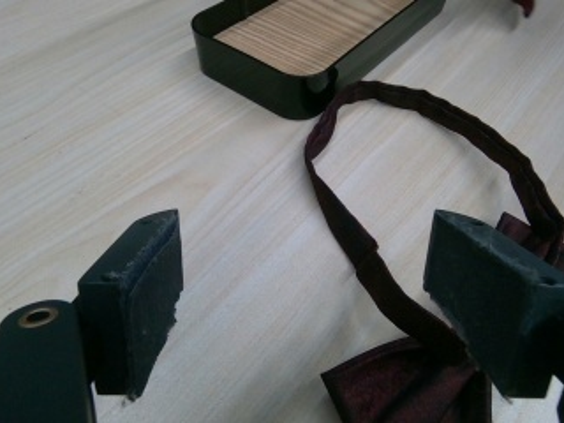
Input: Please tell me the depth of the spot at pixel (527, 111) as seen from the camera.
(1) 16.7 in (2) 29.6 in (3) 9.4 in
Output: 3
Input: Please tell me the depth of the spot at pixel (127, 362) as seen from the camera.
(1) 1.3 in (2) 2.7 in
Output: 2
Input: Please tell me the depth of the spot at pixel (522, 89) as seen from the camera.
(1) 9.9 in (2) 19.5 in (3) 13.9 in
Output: 1
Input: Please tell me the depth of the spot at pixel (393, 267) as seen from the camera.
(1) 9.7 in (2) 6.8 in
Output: 2
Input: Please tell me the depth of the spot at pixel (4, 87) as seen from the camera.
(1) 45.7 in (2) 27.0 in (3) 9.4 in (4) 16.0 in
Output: 3
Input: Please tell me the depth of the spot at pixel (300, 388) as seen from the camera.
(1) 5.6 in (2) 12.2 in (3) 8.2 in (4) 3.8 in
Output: 1
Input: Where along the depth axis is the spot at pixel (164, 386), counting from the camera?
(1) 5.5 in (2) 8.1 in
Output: 1
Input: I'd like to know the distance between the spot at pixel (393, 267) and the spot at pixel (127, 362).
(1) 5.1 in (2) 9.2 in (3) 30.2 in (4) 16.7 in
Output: 1
